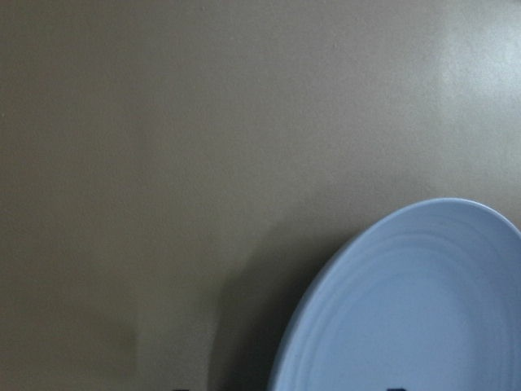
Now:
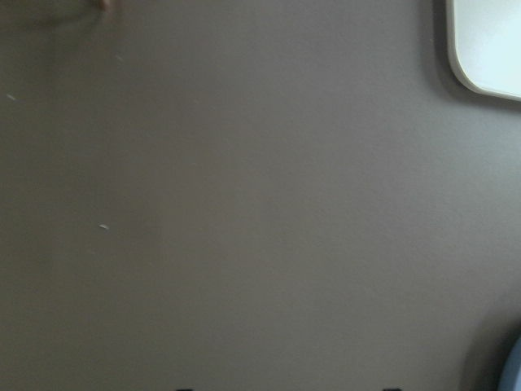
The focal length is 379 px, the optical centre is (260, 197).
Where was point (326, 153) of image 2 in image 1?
out of view
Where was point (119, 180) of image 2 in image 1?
out of view
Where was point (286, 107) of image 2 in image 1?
out of view
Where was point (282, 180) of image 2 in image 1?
out of view
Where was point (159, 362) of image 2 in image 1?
out of view
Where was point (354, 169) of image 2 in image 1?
out of view
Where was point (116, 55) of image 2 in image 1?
out of view
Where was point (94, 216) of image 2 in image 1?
out of view
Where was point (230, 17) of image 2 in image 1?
out of view
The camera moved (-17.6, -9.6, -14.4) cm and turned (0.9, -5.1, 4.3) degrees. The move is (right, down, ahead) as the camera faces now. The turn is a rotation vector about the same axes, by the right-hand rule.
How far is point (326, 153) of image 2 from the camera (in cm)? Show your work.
Match in image 1: out of view, so can't triangulate
Estimated depth ~ 29.0 cm
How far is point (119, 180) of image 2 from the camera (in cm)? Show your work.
Match in image 1: out of view, so can't triangulate
Estimated depth ~ 23.5 cm
